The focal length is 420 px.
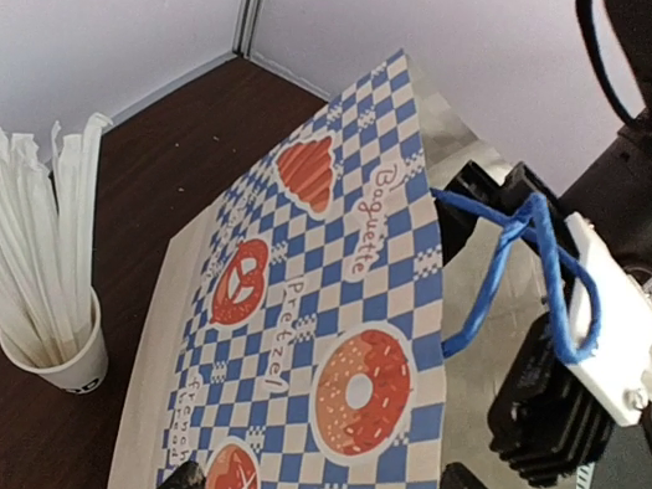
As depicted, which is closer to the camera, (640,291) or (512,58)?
(640,291)

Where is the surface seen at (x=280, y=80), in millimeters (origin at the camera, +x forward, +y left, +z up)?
(710, 81, 296)

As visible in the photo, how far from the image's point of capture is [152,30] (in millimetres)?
536

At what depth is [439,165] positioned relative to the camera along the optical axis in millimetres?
243

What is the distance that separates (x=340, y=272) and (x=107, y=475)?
31.1 centimetres

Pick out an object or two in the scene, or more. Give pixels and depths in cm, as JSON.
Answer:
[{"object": "blue-checkered side panel", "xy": [321, 333], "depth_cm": 16.7}]

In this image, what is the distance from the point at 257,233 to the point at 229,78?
1.765ft

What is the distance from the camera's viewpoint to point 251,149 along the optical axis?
23.18 inches

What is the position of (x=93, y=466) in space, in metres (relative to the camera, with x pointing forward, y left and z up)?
(0.303, 0.213, -0.200)

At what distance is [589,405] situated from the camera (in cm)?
9.2

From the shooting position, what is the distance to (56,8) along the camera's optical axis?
0.37 m

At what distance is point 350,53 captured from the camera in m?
0.69

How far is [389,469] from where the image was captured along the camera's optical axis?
0.365 ft

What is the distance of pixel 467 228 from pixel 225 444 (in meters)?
0.14

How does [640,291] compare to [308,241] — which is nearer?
[640,291]

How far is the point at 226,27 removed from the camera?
69.7 centimetres

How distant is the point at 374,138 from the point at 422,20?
1.671 ft

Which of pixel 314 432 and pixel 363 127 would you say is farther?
pixel 363 127
